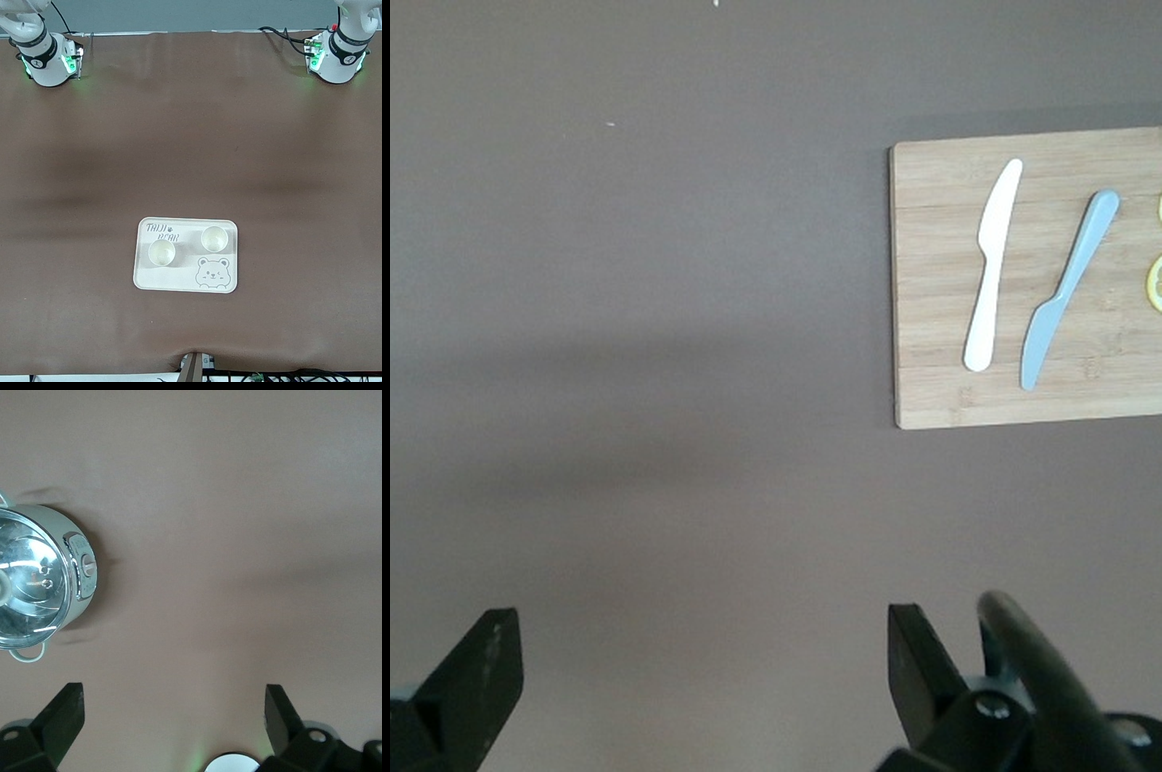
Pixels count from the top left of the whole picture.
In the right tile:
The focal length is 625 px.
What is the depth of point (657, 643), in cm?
58.1
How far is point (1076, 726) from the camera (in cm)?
9.5
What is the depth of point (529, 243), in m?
0.522
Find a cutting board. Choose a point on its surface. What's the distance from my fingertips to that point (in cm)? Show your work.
Where the fingertips would meet: at (703, 615), depth ≈ 16.4 cm
Cutting board: at (934, 288), depth ≈ 51.2 cm
Ahead = object depth - fingertip depth = 51.2 - 16.4 = 34.8 cm
Right of the fingertips ≈ 16.7 cm
Down from the fingertips ≈ -14.2 cm
Total distance = sqrt(ahead^2 + right^2 + down^2) = sqrt(34.8^2 + 16.7^2 + (-14.2)^2) = 41.1 cm
